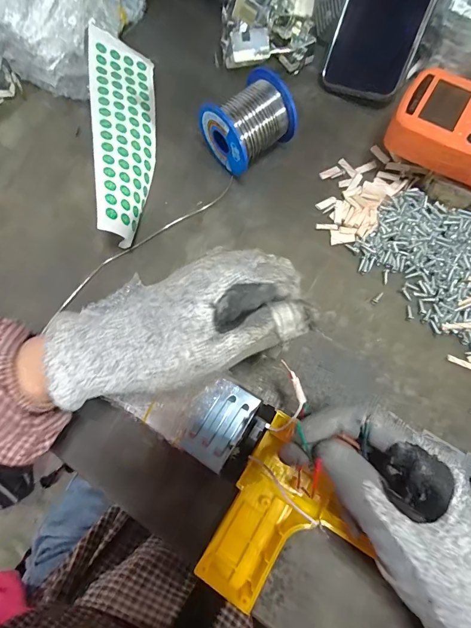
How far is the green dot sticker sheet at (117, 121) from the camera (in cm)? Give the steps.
Endpoints: (119, 39), (129, 247)
Real size ≈ 18.9 cm
Apparent size = √((129 − 119)² + (247 − 39)²) = 208 px
Focal length ≈ 360 px
Distance = focal length × real size ÷ apparent size = 360 × 18.9 ÷ 208 = 32.7 cm
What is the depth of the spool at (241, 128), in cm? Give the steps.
Endpoints: (209, 150), (290, 92)
Real size ≈ 8.8 cm
Apparent size = √((290 − 209)² + (150 − 92)²) = 100 px
Distance = focal length × real size ÷ apparent size = 360 × 8.8 ÷ 100 = 31.7 cm
